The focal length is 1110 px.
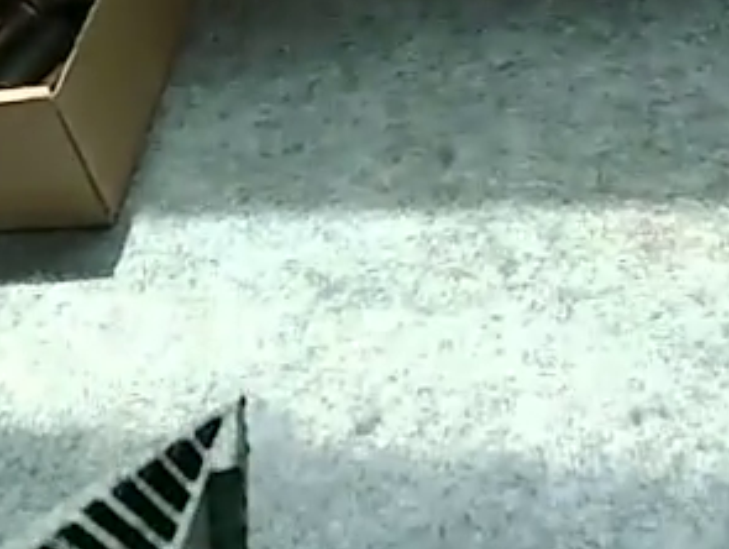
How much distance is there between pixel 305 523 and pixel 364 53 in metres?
0.17

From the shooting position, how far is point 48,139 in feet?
0.99

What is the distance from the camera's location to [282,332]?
284 mm

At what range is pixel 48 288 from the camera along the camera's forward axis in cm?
31.1

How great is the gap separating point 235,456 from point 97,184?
0.693 feet

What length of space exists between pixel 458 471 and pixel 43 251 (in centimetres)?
14.6

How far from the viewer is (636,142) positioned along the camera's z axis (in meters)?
0.31

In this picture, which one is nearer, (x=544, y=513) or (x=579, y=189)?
(x=544, y=513)

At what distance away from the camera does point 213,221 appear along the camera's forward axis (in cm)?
31.8

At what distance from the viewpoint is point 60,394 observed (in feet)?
0.93

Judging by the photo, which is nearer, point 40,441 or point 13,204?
point 40,441

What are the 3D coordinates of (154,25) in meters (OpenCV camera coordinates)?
(-0.068, -0.081, 0.358)

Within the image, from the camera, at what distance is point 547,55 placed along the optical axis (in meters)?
0.34

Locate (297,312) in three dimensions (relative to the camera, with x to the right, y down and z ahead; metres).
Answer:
(-0.017, 0.010, 0.288)

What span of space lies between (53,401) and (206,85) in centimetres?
12.7

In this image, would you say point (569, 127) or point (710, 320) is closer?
point (710, 320)

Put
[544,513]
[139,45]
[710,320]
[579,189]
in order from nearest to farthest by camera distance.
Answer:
[544,513] → [710,320] → [579,189] → [139,45]

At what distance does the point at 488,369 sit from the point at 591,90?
0.10 metres

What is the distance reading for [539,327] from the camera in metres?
0.27

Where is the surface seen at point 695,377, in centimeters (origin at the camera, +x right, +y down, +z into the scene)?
(7.3, 2.3, 25.4)

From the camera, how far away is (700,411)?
0.25 meters

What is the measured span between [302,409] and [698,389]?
90mm

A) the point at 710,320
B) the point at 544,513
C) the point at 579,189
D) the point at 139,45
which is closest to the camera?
the point at 544,513
